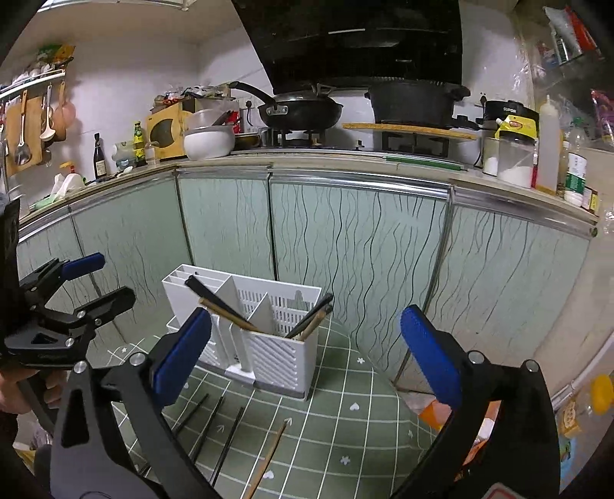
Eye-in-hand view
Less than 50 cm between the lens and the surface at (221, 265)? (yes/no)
No.
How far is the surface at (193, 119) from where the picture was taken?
Approximately 68.7 cm.
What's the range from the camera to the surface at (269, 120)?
Approximately 76.3 cm.
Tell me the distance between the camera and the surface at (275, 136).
Approximately 90.0 cm.
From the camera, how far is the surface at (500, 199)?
Approximately 34.4 cm.
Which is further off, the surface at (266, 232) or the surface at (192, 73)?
The surface at (192, 73).
